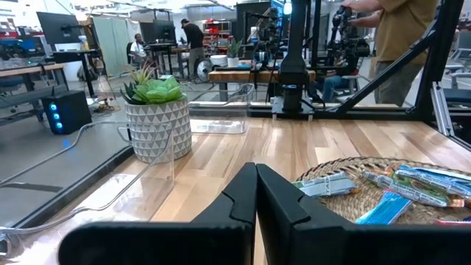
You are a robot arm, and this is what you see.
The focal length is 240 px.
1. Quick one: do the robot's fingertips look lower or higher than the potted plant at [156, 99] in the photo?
lower
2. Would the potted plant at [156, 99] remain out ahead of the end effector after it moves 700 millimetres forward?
nope
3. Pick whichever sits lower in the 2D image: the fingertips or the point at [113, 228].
the point at [113, 228]
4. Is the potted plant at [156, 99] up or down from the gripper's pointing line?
down
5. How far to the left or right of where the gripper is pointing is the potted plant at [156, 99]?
left 0.169 metres
